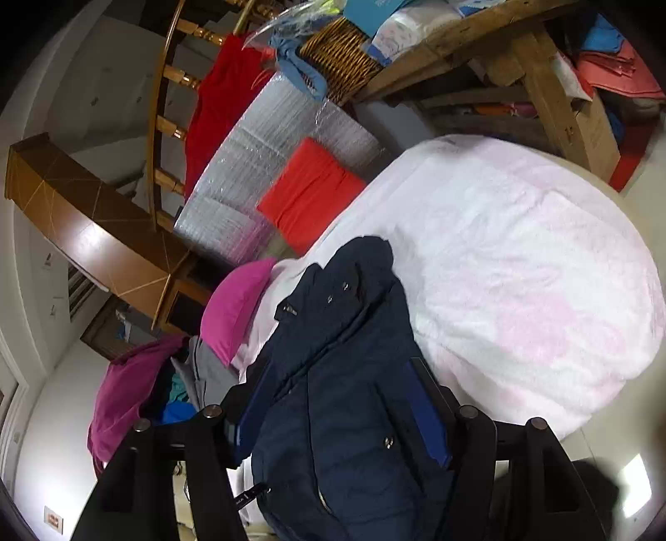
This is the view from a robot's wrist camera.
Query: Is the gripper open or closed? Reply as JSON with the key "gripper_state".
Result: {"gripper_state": "open"}
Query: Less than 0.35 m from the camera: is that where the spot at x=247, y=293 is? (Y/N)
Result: N.
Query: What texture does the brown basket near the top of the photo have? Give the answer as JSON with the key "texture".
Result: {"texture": "woven"}
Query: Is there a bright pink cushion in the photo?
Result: Yes, there is a bright pink cushion.
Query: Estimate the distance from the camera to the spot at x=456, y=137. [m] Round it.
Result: Around 0.53 m.
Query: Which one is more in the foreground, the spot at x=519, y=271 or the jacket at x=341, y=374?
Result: The spot at x=519, y=271.
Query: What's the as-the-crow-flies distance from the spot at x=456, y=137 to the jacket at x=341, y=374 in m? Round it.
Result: Around 0.64 m.
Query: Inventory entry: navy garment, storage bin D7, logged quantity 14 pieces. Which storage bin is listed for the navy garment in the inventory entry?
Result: The navy garment is listed in storage bin D7.
